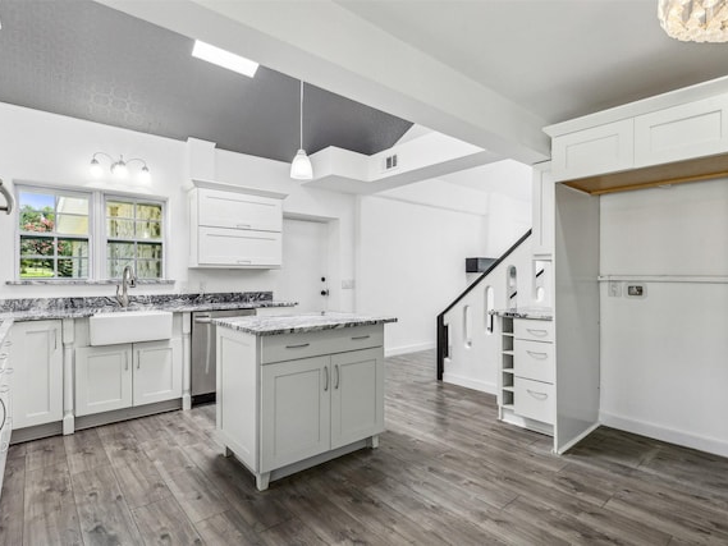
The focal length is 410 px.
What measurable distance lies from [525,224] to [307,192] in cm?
543

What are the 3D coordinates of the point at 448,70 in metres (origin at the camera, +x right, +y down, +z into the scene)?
(0.54, -1.30, 2.61)

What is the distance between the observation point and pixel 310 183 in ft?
17.4

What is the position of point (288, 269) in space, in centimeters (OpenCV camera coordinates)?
(-103, -5, 549)

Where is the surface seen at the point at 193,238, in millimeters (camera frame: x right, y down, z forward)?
(-1802, -365, 4276)

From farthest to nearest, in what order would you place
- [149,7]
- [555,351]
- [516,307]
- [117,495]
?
[516,307], [555,351], [117,495], [149,7]

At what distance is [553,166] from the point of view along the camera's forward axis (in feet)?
9.17

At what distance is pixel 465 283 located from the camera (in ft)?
24.4

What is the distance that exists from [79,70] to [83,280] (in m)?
1.82

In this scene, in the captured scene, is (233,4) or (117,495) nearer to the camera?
(233,4)

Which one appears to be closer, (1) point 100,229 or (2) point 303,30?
(2) point 303,30

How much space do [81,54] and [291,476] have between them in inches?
138

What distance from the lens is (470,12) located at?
6.80ft

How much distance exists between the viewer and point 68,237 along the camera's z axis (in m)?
3.83

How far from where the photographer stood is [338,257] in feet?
18.9

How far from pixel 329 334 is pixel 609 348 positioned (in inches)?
95.6

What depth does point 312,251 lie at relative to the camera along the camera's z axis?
19.0 ft

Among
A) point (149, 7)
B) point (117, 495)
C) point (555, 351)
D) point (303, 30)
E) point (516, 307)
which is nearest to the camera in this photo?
point (149, 7)

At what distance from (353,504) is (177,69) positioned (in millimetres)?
3651

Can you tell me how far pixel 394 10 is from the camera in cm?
207

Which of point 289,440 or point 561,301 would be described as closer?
point 289,440

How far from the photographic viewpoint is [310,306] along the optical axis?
572cm

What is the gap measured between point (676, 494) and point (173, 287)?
14.5 feet
